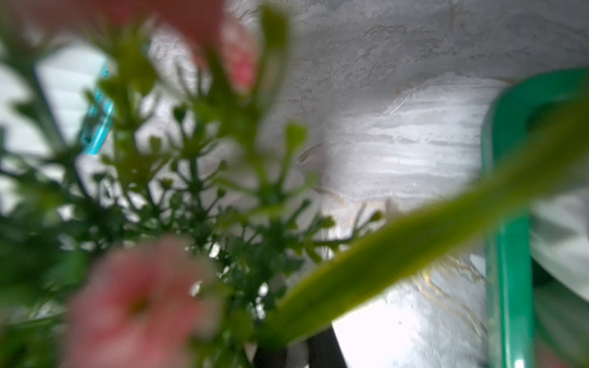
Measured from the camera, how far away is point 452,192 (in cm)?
16.5

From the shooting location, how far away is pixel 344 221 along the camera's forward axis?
0.19 metres

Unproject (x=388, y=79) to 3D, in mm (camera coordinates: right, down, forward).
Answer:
(67, -70, 168)

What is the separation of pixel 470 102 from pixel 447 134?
2.3 centimetres

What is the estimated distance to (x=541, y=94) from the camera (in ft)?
0.32

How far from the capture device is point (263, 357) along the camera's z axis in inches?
2.66

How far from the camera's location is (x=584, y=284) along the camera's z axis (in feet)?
0.33

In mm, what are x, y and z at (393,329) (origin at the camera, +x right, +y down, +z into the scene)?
(78, 106, 194)

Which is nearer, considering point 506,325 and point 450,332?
point 506,325

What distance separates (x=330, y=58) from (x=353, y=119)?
0.153 ft

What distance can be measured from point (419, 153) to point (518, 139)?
0.07 metres

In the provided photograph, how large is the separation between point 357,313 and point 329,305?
13.7cm

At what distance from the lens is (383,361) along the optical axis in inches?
7.90

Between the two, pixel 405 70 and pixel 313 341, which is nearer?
pixel 313 341

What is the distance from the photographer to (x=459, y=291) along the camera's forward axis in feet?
0.57

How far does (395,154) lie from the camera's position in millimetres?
174

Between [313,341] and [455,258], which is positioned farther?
[455,258]

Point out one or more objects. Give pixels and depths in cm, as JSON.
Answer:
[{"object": "green storage box", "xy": [507, 261], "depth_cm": 11.1}]
